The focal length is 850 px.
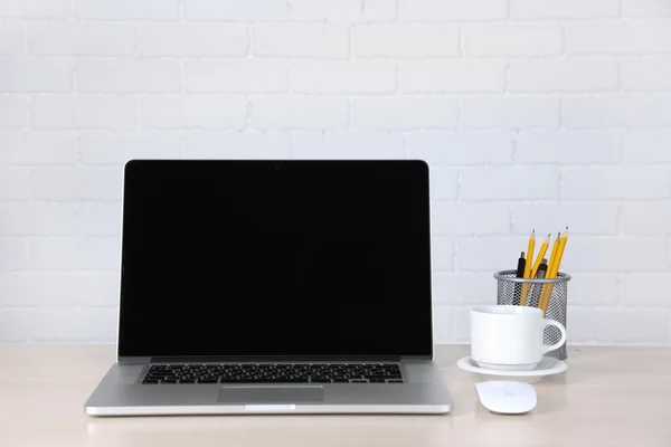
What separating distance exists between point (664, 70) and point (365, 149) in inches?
23.4

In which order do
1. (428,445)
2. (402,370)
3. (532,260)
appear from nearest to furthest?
(428,445) → (402,370) → (532,260)

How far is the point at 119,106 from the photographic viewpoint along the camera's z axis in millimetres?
1638

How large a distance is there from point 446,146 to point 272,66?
0.37m

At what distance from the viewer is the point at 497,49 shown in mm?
1633

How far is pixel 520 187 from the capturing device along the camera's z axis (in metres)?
1.65

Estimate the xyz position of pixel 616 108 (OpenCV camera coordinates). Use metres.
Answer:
(0.54, -0.22, 1.64)

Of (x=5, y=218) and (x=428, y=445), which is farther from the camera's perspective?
(x=5, y=218)

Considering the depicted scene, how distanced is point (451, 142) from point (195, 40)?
1.75 ft

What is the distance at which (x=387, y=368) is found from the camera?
4.02 feet

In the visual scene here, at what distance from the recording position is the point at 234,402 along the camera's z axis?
1048mm

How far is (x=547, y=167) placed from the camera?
1.65m

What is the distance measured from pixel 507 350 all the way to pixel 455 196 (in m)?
0.51

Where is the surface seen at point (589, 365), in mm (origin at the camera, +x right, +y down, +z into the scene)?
(397, 223, 1324)

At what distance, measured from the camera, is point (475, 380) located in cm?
123

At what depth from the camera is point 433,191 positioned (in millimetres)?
1660

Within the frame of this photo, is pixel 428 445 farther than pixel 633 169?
No

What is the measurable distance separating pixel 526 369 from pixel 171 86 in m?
0.87

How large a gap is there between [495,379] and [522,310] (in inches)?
4.3

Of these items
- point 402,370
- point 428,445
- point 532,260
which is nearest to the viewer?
point 428,445

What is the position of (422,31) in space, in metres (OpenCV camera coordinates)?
(0.17, -0.37, 1.63)

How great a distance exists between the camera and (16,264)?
166cm

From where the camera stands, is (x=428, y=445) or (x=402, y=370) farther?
(x=402, y=370)
